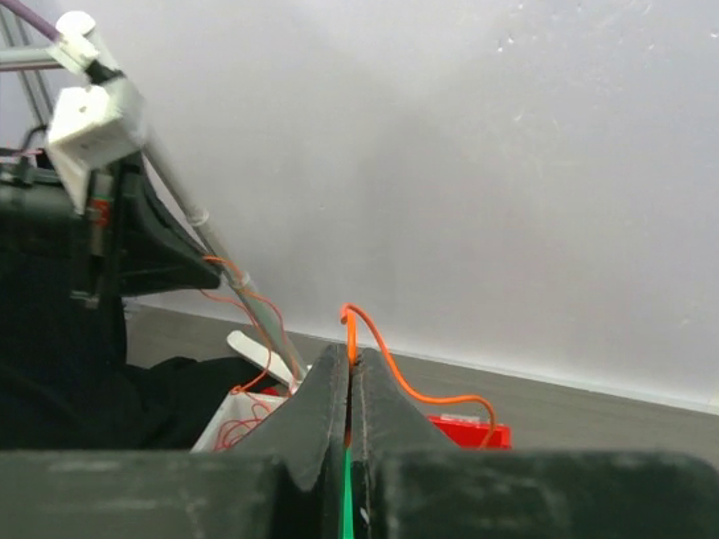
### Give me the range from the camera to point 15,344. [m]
0.54

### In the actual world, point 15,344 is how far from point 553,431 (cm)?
64

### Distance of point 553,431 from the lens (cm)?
75

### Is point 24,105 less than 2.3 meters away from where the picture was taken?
Yes.

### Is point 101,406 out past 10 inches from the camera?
Yes.

